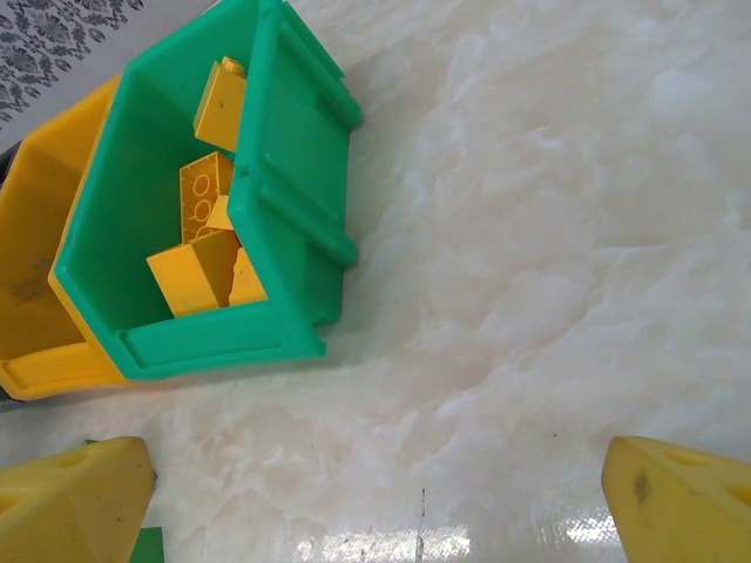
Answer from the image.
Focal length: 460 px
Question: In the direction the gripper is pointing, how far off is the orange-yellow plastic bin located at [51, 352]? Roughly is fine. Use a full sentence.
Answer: Measured along the approach axis, the fingertips are short of the orange-yellow plastic bin located at [51, 352] by 6 inches.

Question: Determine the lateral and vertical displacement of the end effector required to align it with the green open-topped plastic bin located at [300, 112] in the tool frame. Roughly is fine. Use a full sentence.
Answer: The sideways and vertical offset from the gripper's axis to the green open-topped plastic bin located at [300, 112] is 1 inch left and 2 inches up.

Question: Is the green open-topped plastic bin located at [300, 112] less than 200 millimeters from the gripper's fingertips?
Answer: Yes

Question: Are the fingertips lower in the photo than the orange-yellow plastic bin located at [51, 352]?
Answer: Yes.

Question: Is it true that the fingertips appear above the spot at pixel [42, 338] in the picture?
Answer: No.

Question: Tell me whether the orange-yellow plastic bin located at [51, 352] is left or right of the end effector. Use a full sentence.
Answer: To center on the orange-yellow plastic bin located at [51, 352], the arm must translate left.

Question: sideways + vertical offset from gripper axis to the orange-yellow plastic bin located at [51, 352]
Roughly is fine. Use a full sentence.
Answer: The sideways and vertical offset from the gripper's axis to the orange-yellow plastic bin located at [51, 352] is 7 inches left and 3 inches down.

